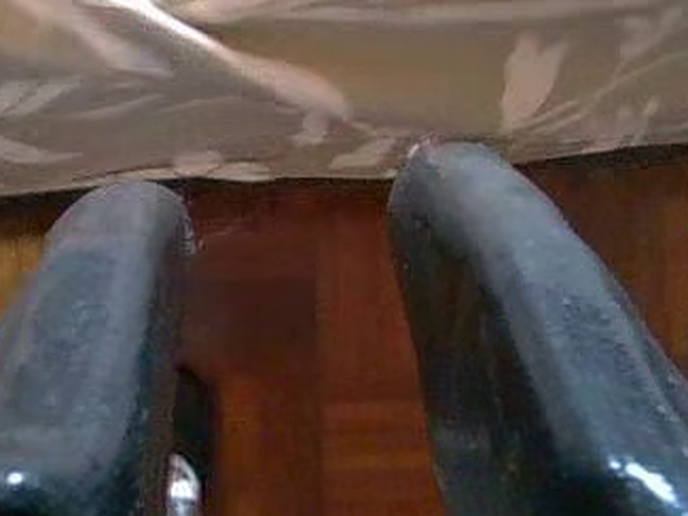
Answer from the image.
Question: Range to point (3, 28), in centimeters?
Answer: 26.2 cm

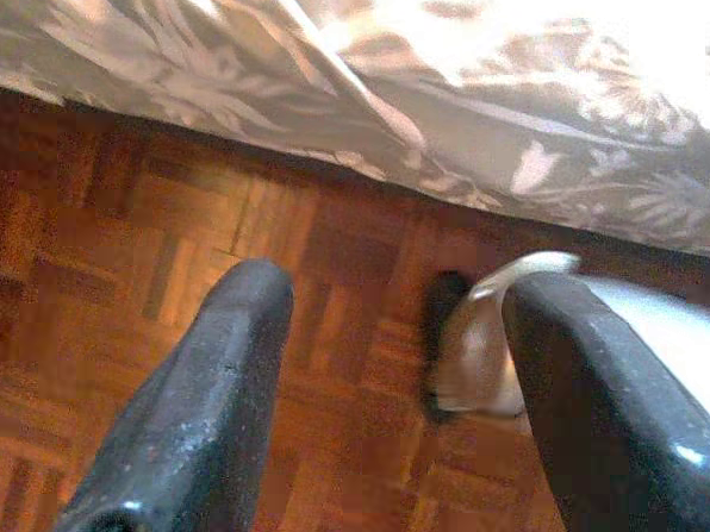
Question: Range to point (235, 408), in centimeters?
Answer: 6.1 cm

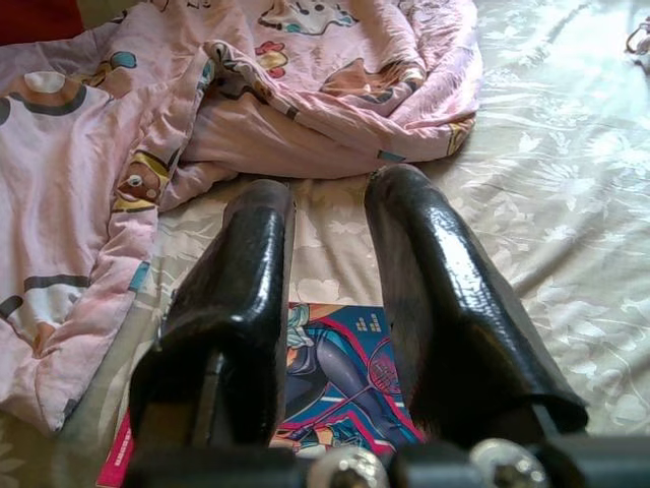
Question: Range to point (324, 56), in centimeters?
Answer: 68.3 cm

